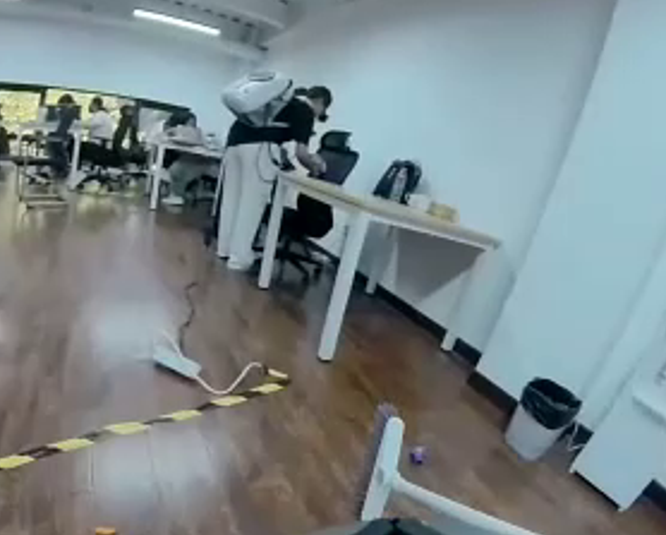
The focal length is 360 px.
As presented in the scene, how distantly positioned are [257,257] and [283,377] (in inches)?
59.19

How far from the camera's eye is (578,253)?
1385mm

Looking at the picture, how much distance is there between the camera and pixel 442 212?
229.2 centimetres

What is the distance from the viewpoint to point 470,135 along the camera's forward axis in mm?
2260

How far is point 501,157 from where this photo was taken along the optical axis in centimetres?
204.6

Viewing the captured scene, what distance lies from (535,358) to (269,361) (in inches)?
48.55

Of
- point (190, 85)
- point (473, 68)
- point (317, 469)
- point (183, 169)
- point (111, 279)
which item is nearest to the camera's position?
point (317, 469)

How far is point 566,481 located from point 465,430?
1.615 feet

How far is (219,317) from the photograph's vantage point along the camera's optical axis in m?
1.847

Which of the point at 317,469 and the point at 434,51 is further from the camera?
the point at 434,51

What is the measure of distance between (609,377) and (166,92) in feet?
22.518

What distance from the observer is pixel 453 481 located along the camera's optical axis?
3.439 feet

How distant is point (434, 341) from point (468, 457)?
1118 millimetres

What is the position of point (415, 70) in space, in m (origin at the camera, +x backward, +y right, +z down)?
(-2.764, 0.610, -1.585)

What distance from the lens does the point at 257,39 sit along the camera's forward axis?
20.081 feet

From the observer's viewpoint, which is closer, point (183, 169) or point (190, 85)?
point (183, 169)

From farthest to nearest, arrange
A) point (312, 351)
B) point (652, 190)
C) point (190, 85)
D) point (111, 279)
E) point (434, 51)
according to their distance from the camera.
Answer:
point (190, 85)
point (434, 51)
point (111, 279)
point (312, 351)
point (652, 190)

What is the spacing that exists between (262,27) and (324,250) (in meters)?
4.778

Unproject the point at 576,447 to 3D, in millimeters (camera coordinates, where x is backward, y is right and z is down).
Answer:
(-1337, 1157, 823)

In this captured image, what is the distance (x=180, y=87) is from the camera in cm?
581.3

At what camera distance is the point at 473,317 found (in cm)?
210.7

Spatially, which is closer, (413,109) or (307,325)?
(307,325)

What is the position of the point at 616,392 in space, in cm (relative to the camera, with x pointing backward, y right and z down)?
(-130.2, 131.8, 53.2)
